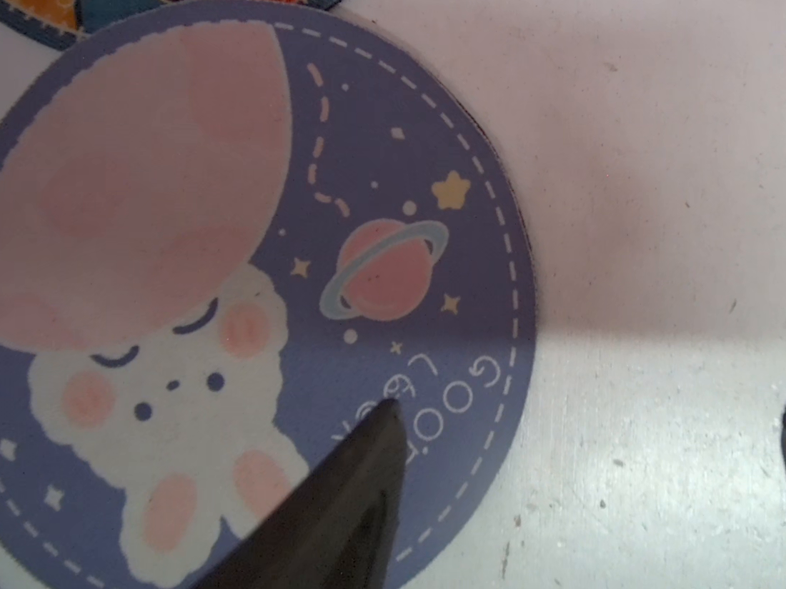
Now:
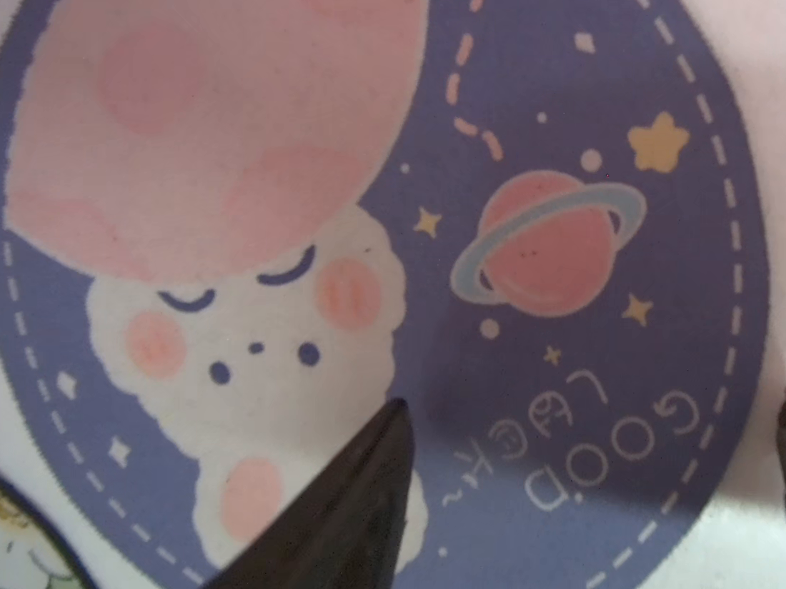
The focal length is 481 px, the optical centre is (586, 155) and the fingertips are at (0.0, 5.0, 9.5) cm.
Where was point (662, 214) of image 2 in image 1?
[459, 236]
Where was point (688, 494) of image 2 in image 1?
[501, 430]
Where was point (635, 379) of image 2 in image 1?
[454, 353]
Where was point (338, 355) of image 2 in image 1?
[238, 378]
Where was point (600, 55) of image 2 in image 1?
[408, 140]
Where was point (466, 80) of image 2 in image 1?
[320, 167]
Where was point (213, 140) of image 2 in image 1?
[136, 233]
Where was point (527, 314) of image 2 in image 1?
[376, 320]
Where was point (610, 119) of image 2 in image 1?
[419, 179]
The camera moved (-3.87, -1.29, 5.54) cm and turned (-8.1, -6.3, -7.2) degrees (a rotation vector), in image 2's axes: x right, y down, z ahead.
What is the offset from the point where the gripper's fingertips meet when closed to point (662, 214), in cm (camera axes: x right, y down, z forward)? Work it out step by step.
In image 1: (459, 236)
Lens distortion: small
With the camera's turn undone = (459, 236) rotated by (8.1, 6.3, 7.2) degrees = (511, 154)
Shift in x = 511 - 662 = -151 px
Pixels from centre = 511 - 586 = -75 px
Depth = (focal length × move right - pixels from centre × move ahead) / shift = (481 × (-3.87) - (-75) × 5.54) / (-151) = (-1861.47 - (-415.5)) / (-151) = -1445.97 / (-151) = 9.6 cm
Right of the camera = (x - centre x) × depth / focal length = (662 - 586) × 9.6 / 481 = 1.5 cm
Down from the camera = (y - centre y) × depth / focal length = (214 - 155) × 9.6 / 481 = 1.2 cm
Offset = (right, down, depth) - fingertips = (1.5, 1.2, 9.6) - (0.0, 5.0, 9.5) = (1.5, -3.8, 0.1) cm
Would the fingertips close on that exact spot? no
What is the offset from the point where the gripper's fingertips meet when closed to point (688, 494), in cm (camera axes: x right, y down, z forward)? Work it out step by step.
In image 1: (501, 430)
Lens distortion: small
With the camera's turn undone = (501, 430) rotated by (8.1, 6.3, 7.2) degrees = (531, 334)
Shift in y = 334 - 494 = -160 px
Pixels from centre = 334 - 155 = 179 px
Depth = (focal length × move down - pixels from centre × move ahead) / shift = (481 × (-1.29) - 179 × 5.54) / (-160) = (-620.49 - 991.66) / (-160) = -1612.15 / (-160) = 10.1 cm
Right of the camera ≈ 2.1 cm
Down from the camera ≈ 6.7 cm
Offset = (right, down, depth) - fingertips = (2.1, 6.7, 10.1) - (0.0, 5.0, 9.5) = (2.1, 1.7, 0.6) cm
Would the fingertips close on that exact spot? maybe
